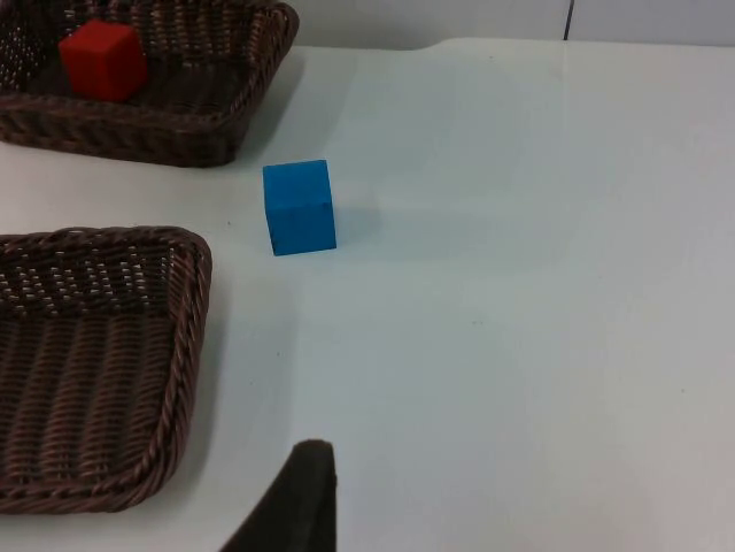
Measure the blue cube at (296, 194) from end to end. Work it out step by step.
Actual span ≈ 6.8 cm
Edges: (293, 162), (304, 252)
Apparent span = √((304 − 293)² + (252 − 162)²) = 91 px
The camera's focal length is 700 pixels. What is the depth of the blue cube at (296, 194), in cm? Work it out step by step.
Distance = focal length × actual span ÷ apparent span = 700 × 6.8 ÷ 91 = 52.3 cm
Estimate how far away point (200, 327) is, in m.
0.419
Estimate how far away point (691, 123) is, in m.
0.620
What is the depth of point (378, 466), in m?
0.419
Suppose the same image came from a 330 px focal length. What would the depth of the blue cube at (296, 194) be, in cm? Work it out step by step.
Distance = focal length × actual span ÷ apparent span = 330 × 6.8 ÷ 91 = 24.7 cm
